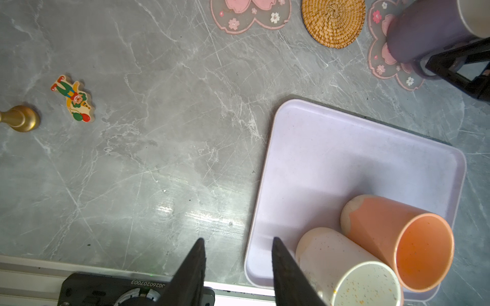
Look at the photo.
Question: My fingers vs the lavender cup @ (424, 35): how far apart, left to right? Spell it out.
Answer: twenty-six centimetres right

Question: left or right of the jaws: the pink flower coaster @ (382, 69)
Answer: right

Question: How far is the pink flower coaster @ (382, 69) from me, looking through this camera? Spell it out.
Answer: twenty-nine centimetres

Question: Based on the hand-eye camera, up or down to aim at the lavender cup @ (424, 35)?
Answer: up

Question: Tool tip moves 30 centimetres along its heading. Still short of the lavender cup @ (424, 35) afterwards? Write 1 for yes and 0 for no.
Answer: 0

